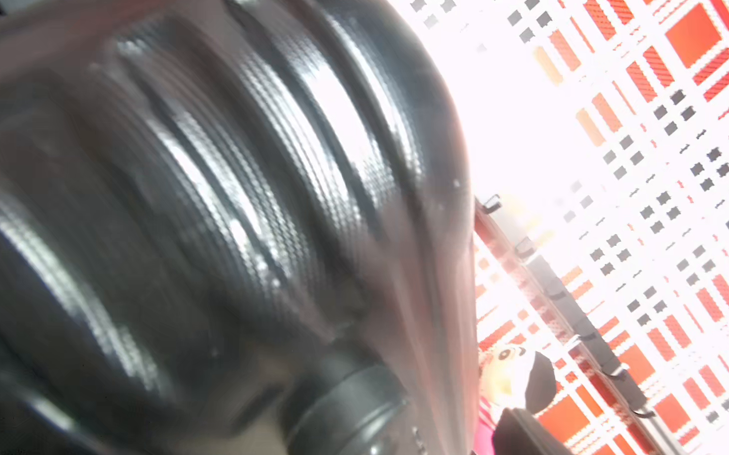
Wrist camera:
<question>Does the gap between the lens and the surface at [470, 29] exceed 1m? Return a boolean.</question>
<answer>false</answer>
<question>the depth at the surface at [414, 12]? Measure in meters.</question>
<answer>0.531</answer>
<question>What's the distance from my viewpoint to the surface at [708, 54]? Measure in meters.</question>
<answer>0.574</answer>
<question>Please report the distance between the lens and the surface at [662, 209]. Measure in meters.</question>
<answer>0.580</answer>
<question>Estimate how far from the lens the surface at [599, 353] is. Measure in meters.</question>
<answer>0.548</answer>
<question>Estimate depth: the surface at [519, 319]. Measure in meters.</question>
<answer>0.576</answer>
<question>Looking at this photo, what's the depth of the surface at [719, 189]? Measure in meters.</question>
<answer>0.585</answer>
